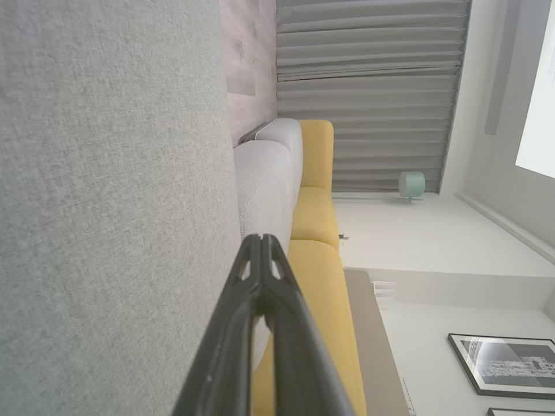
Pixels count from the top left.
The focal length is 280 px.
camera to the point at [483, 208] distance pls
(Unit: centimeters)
about 308.1 centimeters
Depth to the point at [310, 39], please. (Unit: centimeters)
about 330.1 centimeters
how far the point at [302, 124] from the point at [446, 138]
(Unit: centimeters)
about 188.4 centimeters
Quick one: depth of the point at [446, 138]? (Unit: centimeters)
about 353.1 centimeters
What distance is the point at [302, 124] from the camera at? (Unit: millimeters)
about 2905 millimeters
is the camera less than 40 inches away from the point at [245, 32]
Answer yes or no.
no
